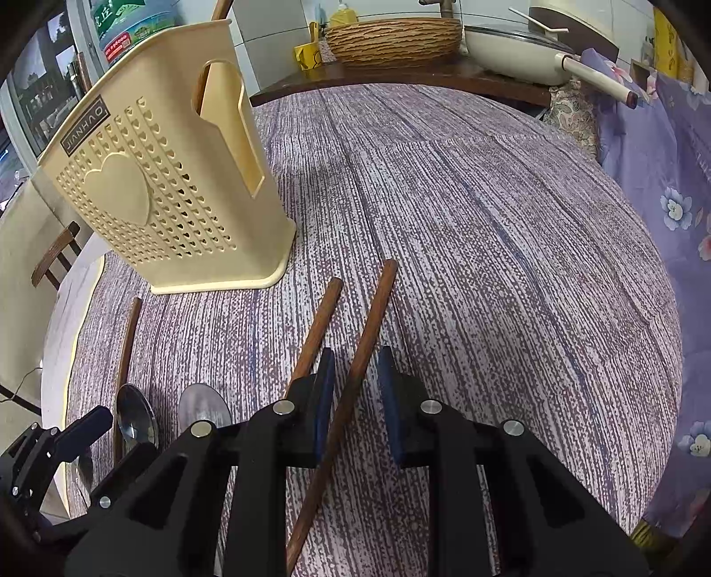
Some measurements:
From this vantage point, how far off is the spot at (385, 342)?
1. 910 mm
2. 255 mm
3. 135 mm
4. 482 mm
3.
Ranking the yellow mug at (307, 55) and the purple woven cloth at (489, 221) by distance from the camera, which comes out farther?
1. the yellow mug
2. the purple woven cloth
1.
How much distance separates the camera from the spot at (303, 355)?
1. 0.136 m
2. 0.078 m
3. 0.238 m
1.
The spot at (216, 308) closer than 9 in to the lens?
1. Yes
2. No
1.
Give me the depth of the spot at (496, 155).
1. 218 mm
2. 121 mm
1.
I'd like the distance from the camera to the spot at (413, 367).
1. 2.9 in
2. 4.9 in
2.
